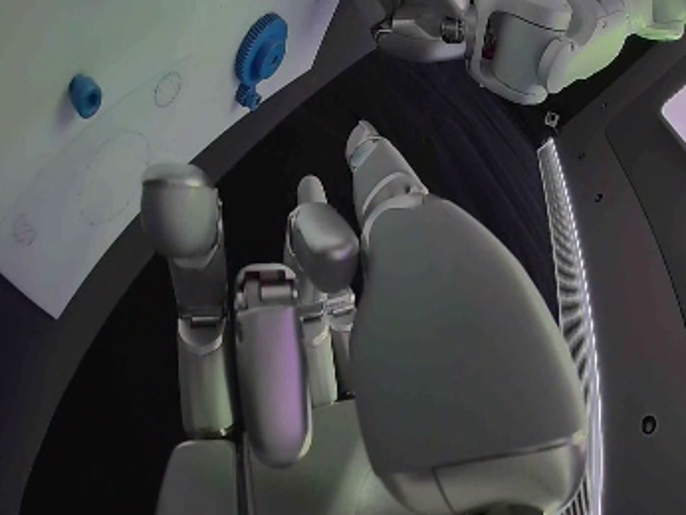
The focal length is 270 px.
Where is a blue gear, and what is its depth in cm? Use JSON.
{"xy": [258, 58], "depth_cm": 20.5}
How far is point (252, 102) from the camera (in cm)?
23.4
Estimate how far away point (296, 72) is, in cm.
34.0
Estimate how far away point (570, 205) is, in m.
2.176
